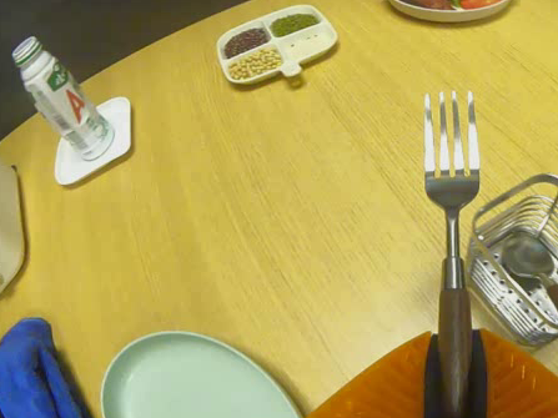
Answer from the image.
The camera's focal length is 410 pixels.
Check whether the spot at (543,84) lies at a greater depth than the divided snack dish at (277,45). no
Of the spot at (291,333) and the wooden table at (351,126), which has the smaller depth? spot at (291,333)
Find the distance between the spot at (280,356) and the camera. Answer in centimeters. 30.3
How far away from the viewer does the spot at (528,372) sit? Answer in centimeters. 9.5
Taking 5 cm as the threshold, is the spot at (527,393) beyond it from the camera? yes
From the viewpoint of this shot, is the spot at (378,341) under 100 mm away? no
